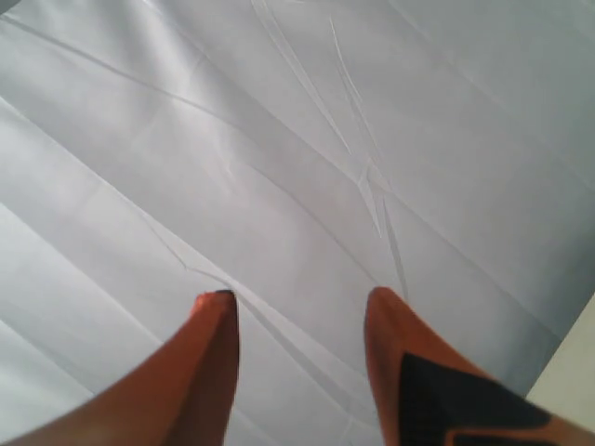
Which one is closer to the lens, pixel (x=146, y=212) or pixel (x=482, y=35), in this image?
Pixel (x=146, y=212) sits closer.

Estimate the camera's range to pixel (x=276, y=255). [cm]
Somewhere near 70.5 cm.

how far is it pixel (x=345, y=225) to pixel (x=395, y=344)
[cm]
I get 64.3 cm.

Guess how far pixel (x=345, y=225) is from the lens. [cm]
Around 73.1 cm.

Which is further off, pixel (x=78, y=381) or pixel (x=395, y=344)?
Pixel (x=78, y=381) lies farther out.

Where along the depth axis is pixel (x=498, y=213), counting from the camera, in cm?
It's 78.2 cm away.

